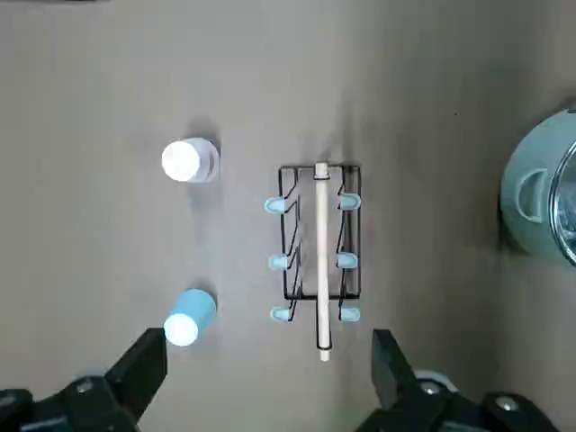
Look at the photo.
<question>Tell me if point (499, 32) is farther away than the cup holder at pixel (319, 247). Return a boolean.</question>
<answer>true</answer>
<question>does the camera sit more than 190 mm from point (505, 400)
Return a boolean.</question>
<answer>false</answer>
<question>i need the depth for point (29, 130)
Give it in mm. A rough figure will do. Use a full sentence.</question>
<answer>Looking through the camera, point (29, 130) is about 589 mm away.</answer>
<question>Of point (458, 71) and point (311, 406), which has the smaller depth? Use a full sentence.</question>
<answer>Between point (458, 71) and point (311, 406), the lens is nearest to point (458, 71).</answer>
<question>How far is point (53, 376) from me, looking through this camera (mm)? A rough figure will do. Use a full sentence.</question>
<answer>Judging by eye, point (53, 376) is 673 mm from the camera.</answer>
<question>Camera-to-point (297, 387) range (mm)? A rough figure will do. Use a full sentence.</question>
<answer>Measured from the camera, point (297, 387) is 646 mm away.</answer>
